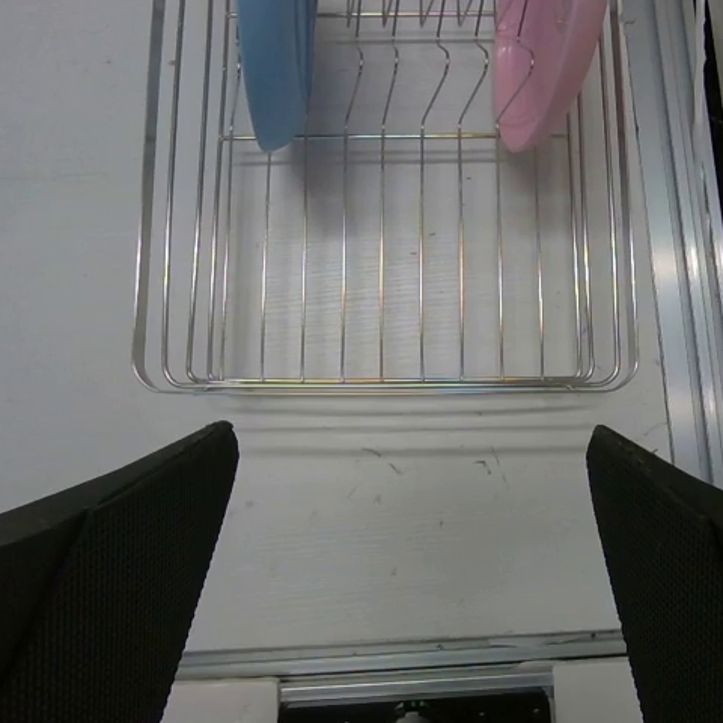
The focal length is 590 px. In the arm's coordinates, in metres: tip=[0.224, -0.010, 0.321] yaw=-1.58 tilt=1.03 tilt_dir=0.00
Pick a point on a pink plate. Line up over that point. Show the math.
Pink plate: pixel (553, 59)
Spot straight below the gripper: (432, 450)
Error right in the picture: about 0.073 m
Error up in the picture: about 0.227 m
Picture right, in the arm's axes = (cos(yaw), sin(yaw)) = (cos(-1.58), sin(-1.58)) = (-0.009, -1.000)
Picture up, in the arm's axes = (-sin(yaw), cos(yaw)) = (1.000, -0.009)
Move = error right * picture right + error up * picture up = 0.073 * (-0.009, -1.000) + 0.227 * (1.000, -0.009) = (0.226, -0.075) m
New position = tip + move = (0.224, -0.010) + (0.226, -0.075) = (0.450, -0.085) m
Length of the move = sqrt(0.226^2 + (-0.075)^2) = 0.238 m
Already lined up (within 0.02 m)? 0.238 >= 0.02, so no
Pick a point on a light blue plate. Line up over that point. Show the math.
Light blue plate: pixel (276, 29)
Spot straight below the gripper: (432, 450)
Error right in the picture: about -0.085 m
Error up in the picture: about 0.230 m
Picture right, in the arm's axes = (cos(yaw), sin(yaw)) = (cos(-1.58), sin(-1.58)) = (-0.009, -1.000)
Picture up, in the arm's axes = (-sin(yaw), cos(yaw)) = (1.000, -0.009)
Move = error right * picture right + error up * picture up = -0.085 * (-0.009, -1.000) + 0.230 * (1.000, -0.009) = (0.231, 0.083) m
New position = tip + move = (0.224, -0.010) + (0.231, 0.083) = (0.455, 0.073) m
Length of the move = sqrt(0.231^2 + 0.083^2) = 0.245 m
Already lined up (within 0.02 m)? 0.245 >= 0.02, so no
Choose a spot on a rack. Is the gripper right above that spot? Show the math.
Rack: pixel (386, 255)
Spot straight below the gripper: (432, 450)
Error right in the picture: about -0.037 m
Error up in the picture: about 0.156 m
Picture right, in the arm's axes = (cos(yaw), sin(yaw)) = (cos(-1.58), sin(-1.58)) = (-0.009, -1.000)
Picture up, in the arm's axes = (-sin(yaw), cos(yaw)) = (1.000, -0.009)
Move = error right * picture right + error up * picture up = -0.037 * (-0.009, -1.000) + 0.156 * (1.000, -0.009) = (0.156, 0.036) m
New position = tip + move = (0.224, -0.010) + (0.156, 0.036) = (0.380, 0.026) m
Length of the move = sqrt(0.156^2 + 0.036^2) = 0.160 m
Lined up (within 0.02 m)? 0.160 >= 0.02, so no
